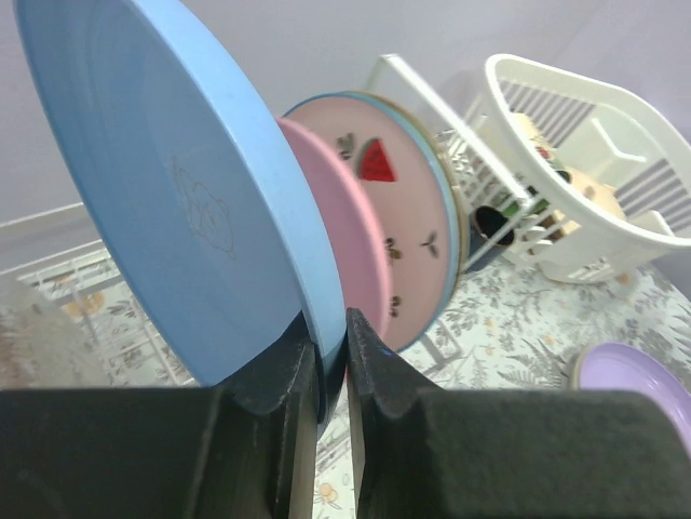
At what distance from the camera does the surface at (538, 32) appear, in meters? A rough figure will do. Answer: 0.67 meters.
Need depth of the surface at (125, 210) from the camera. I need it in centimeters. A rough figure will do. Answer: 21 centimeters.
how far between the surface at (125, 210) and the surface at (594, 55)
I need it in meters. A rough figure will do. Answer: 0.87 meters.
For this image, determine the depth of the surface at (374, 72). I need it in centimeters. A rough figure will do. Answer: 32 centimeters.
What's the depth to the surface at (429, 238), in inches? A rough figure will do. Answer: 11 inches.
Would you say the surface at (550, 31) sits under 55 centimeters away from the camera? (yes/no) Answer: No.
